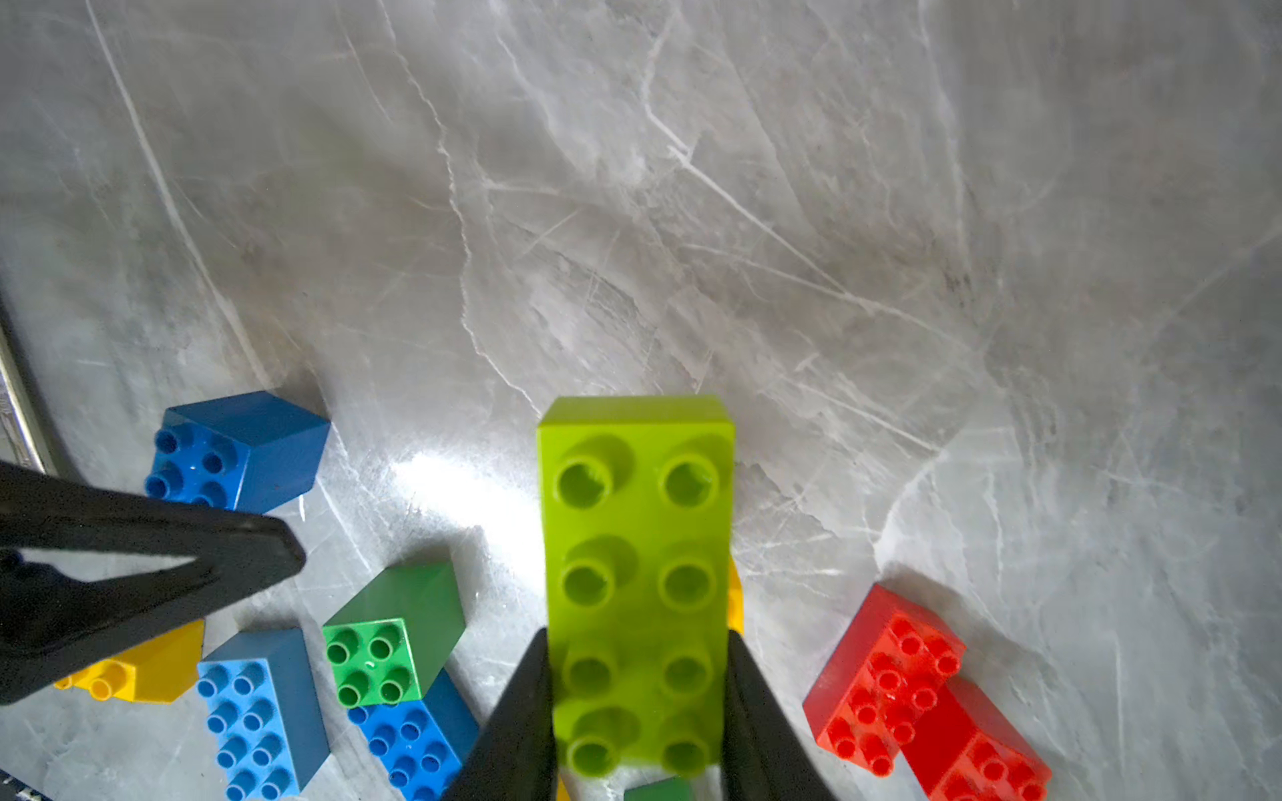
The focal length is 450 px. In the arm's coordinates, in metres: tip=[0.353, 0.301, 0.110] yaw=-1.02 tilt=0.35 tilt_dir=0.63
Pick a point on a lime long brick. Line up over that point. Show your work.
Lime long brick: pixel (634, 457)
Spot straight below the gripper: (641, 656)
Gap right in the image ≈ -0.001 m
Gap up in the image ≈ 0.044 m
Image right, in the arm's axes = (cos(yaw), sin(yaw)) = (cos(-1.02), sin(-1.02)) = (0.523, -0.852)
Image up, in the arm's axes = (-sin(yaw), cos(yaw)) = (0.852, 0.523)
Move = gap right × image right + gap up × image up = -0.001 × (0.523, -0.852) + 0.044 × (0.852, 0.523) = (0.037, 0.024) m
New position = tip + move = (0.353, 0.301) + (0.037, 0.024) = (0.390, 0.325) m
Distance to move = √(0.037² + 0.024²) = 0.044 m
Lined up already (within 0.02 m)? 0.044 ≥ 0.02, so no
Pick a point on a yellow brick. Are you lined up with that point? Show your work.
Yellow brick: pixel (149, 674)
Spot straight below the gripper: (641, 656)
Gap right in the image ≈ -0.207 m
Gap up in the image ≈ -0.068 m
Image right, in the arm's axes = (cos(yaw), sin(yaw)) = (cos(-1.02), sin(-1.02)) = (0.523, -0.852)
Image up, in the arm's axes = (-sin(yaw), cos(yaw)) = (0.852, 0.523)
Move = gap right × image right + gap up × image up = -0.207 × (0.523, -0.852) + (-0.068) × (0.852, 0.523) = (-0.166, 0.141) m
New position = tip + move = (0.353, 0.301) + (-0.166, 0.141) = (0.187, 0.442) m
Distance to move = √((-0.166)² + 0.141²) = 0.218 m
Lined up (within 0.02 m)? 0.218 ≥ 0.02, so no
